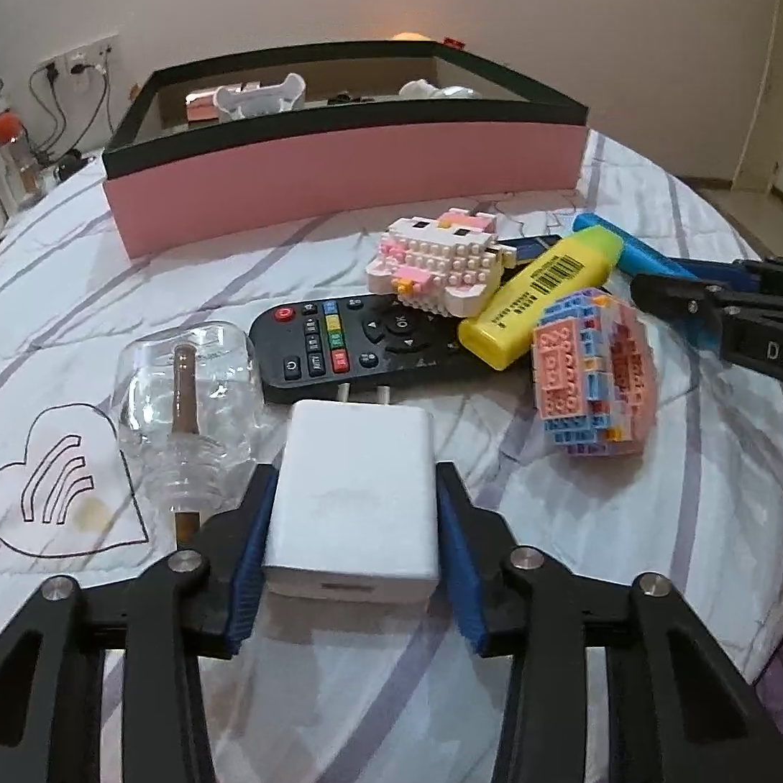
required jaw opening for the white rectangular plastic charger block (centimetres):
3.8
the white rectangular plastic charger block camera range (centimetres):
9.9
